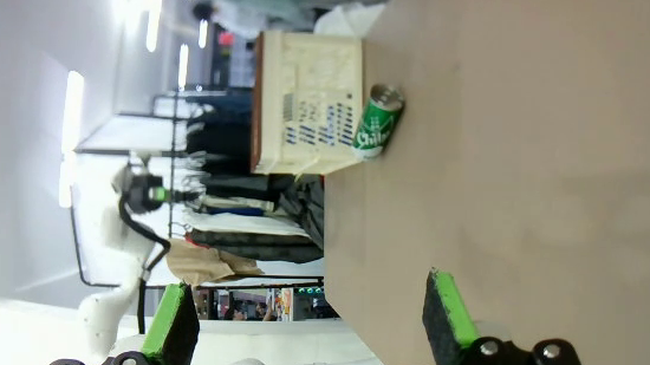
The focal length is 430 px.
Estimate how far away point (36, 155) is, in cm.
255.3
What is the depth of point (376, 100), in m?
0.62
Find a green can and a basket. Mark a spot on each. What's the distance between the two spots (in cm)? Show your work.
Green can: pixel (382, 113), depth ≈ 61.6 cm
Basket: pixel (309, 88), depth ≈ 81.1 cm
Offset across the image ≈ 12.1 cm
Depth offset = 81.1 - 61.6 = 19.5 cm
Total distance = sqrt(offset across the image^2 + depth offset^2) = sqrt(12.1^2 + 19.5^2) = 22.9 cm
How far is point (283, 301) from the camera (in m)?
3.21
